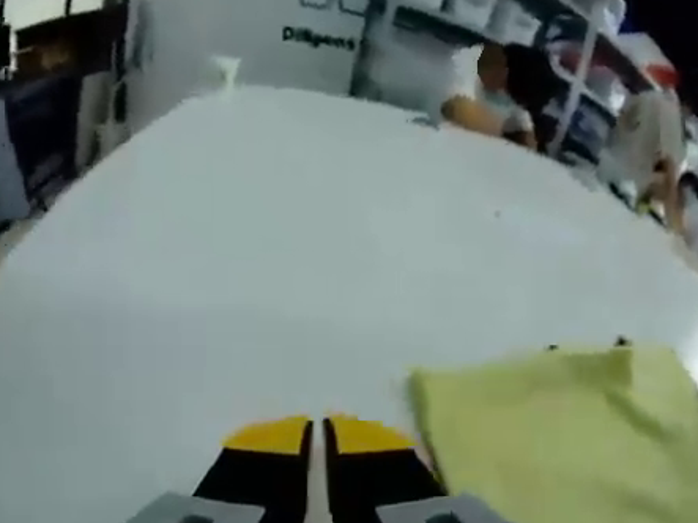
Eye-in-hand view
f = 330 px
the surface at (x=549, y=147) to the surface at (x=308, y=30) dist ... 7 ft
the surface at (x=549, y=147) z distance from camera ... 7 ft
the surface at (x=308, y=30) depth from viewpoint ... 7 ft
